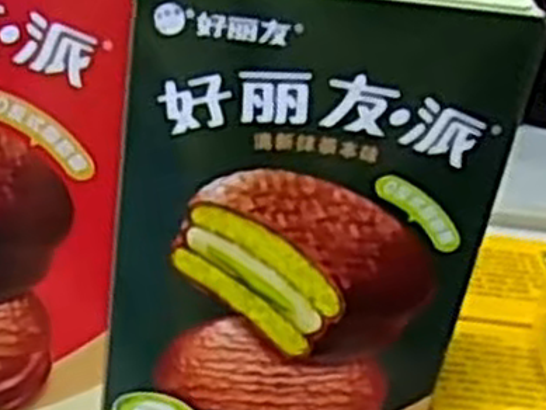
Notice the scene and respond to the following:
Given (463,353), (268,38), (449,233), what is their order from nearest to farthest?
(268,38)
(449,233)
(463,353)

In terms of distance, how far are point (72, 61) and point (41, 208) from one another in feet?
0.17

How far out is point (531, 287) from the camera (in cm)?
42.3

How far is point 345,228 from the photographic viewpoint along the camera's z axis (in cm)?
30.8

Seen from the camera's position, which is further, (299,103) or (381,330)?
(381,330)

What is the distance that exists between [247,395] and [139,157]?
95 millimetres

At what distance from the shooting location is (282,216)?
306mm

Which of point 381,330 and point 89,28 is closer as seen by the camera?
point 89,28

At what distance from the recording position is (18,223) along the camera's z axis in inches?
12.17

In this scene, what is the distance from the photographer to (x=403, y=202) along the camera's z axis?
30.4 centimetres

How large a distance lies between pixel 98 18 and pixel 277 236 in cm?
8.6

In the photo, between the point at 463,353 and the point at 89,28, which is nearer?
the point at 89,28

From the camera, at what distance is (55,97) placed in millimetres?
290

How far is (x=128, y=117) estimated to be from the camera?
0.29 m

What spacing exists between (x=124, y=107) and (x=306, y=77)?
0.178ft

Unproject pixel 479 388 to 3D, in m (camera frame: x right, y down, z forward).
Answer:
(0.074, 0.066, 0.371)

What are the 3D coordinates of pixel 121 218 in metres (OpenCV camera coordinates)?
(-0.048, 0.004, 0.312)

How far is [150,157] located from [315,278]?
65 mm

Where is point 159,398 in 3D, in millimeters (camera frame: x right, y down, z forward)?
(-40, 68, 345)

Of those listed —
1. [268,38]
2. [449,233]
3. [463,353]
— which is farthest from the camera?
[463,353]

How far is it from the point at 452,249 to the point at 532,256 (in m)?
0.14

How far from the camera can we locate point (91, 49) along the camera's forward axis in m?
0.28

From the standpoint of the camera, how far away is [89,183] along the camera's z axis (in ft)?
1.00
